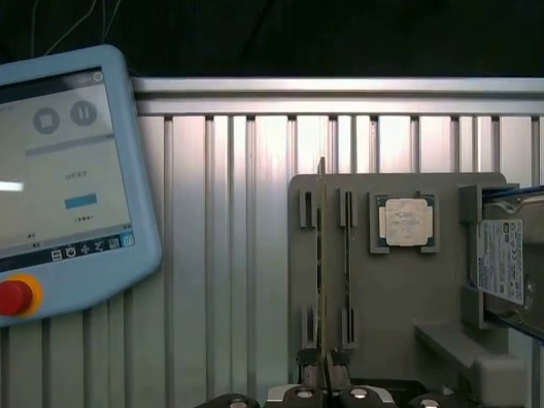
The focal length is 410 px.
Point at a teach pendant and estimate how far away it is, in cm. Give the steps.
Location: (44, 168)
Edges: (25, 61), (70, 311)
Size in the image = √((70 - 25)² + (311 - 61)²) = 254 px
True size ≈ 22.6 cm
Distance = focal length × true size / size in the image = 410 × 22.6 / 254 = 36.5 cm
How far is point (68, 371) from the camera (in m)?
0.39
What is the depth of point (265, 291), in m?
0.39
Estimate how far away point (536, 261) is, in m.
0.27
